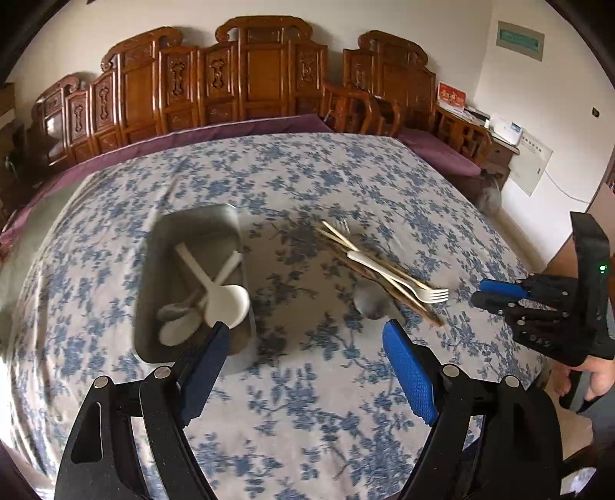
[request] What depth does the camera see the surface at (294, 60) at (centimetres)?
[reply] The camera is 93.3 centimetres from the surface at (294, 60).
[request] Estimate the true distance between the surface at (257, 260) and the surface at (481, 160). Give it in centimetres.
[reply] Just about 141.9 centimetres.
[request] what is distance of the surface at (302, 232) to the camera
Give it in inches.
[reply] I'd estimate 14.0 inches.
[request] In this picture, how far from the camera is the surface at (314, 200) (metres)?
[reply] The camera is 0.413 metres from the surface at (314, 200).
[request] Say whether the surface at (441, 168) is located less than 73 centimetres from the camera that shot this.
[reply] Nope.
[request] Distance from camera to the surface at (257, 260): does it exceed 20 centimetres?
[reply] Yep.
